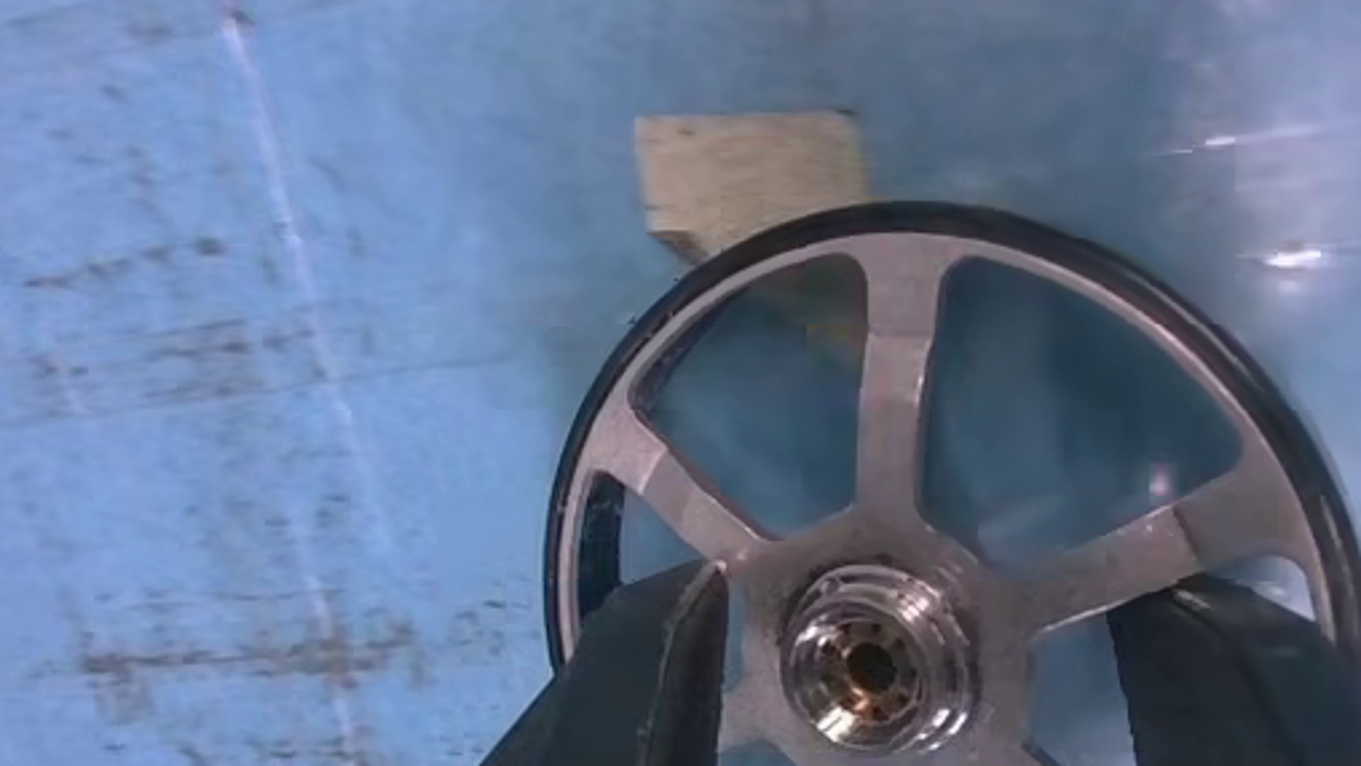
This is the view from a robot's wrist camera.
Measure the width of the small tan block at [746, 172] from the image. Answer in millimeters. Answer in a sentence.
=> A gripper closing on the small tan block at [746, 172] needs an opening of about 12 millimeters.
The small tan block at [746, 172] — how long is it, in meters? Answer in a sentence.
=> The span of the small tan block at [746, 172] along its longest direction is 0.025 meters.
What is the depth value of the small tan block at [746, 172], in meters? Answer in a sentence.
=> The small tan block at [746, 172] sits 0.113 meters from the camera.
